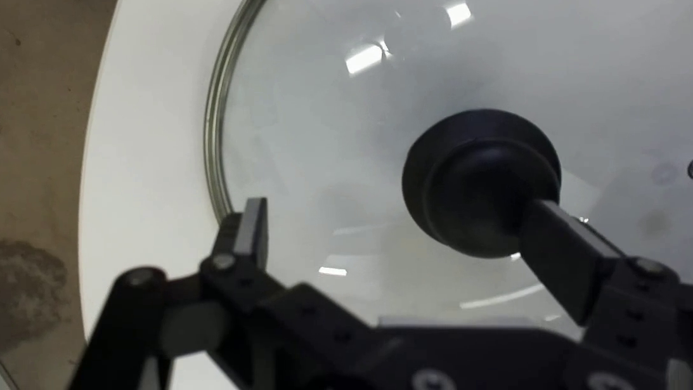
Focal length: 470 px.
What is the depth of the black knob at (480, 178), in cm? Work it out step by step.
Physical size ≈ 5.8 cm
Edges: (433, 238), (528, 120)
Size in pixels = √((528 − 433)² + (238 − 120)²) = 151 px
Distance = focal length × physical size / size in pixels = 470 × 5.8 / 151 = 18.1 cm
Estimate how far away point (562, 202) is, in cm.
22.2
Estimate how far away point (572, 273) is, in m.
0.133
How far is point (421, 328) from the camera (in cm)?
9.7
